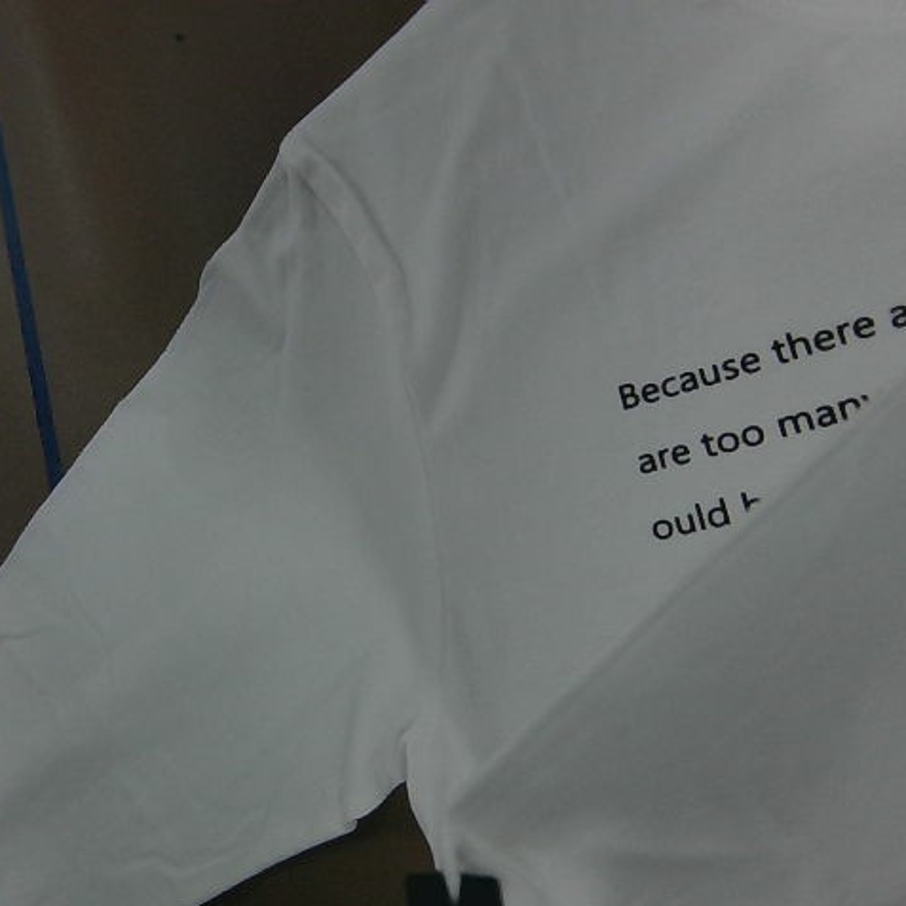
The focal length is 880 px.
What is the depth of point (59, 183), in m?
0.424
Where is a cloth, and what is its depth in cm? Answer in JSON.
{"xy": [553, 308], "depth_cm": 31.3}
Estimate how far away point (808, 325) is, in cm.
27.6
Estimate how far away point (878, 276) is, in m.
0.267
